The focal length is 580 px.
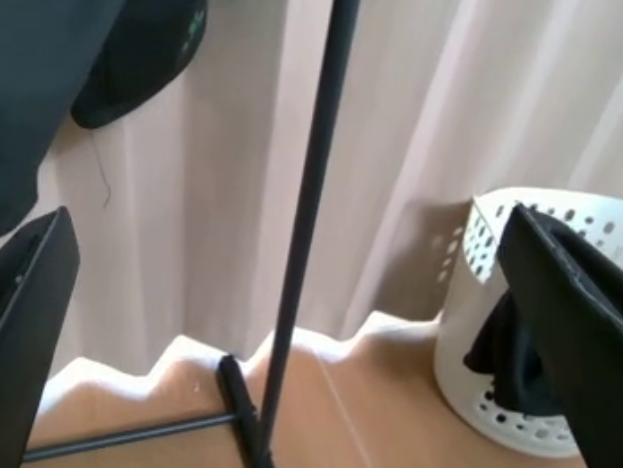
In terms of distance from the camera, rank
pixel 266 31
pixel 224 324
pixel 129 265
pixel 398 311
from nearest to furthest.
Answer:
pixel 266 31, pixel 129 265, pixel 224 324, pixel 398 311

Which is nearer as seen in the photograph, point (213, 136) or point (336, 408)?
point (213, 136)

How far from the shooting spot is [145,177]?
75.7cm

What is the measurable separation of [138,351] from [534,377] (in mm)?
597

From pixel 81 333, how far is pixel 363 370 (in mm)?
518

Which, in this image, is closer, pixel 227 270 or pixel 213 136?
pixel 213 136

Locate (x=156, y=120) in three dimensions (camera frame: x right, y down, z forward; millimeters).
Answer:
(-197, -144, 728)

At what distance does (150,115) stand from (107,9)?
311mm

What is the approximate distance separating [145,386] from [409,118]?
2.040ft

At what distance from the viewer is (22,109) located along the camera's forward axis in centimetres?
35.6

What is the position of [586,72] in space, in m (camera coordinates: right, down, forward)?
(0.421, -0.250, 0.958)

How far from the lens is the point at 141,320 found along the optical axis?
2.968 feet

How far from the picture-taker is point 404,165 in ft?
2.934

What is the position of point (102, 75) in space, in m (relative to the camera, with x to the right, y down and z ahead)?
(-0.183, -0.139, 0.500)

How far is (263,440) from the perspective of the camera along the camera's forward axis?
858 mm

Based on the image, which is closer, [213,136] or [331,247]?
[213,136]

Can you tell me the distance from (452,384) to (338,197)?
1.299 ft

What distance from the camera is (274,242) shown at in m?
0.924

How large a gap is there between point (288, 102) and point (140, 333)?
1.435ft

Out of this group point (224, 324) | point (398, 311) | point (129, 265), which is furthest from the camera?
point (398, 311)

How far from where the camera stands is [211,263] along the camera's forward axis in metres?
0.930

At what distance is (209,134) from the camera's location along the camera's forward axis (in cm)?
79.7

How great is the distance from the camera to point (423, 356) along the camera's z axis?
46.11 inches
